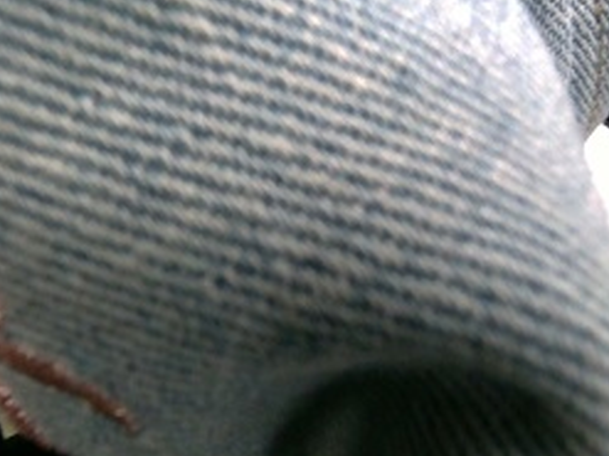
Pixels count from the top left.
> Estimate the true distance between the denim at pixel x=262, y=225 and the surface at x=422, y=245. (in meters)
They're about 0.015 meters apart.
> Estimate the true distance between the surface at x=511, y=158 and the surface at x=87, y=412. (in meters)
They're about 0.057 meters apart.
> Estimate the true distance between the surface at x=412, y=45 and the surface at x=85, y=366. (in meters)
They're about 0.050 meters apart.
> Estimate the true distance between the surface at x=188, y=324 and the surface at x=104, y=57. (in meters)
They're about 0.028 meters apart.
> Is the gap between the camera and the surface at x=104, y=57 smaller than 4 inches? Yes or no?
yes
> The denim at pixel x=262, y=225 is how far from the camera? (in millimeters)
Looks like 50 millimeters.
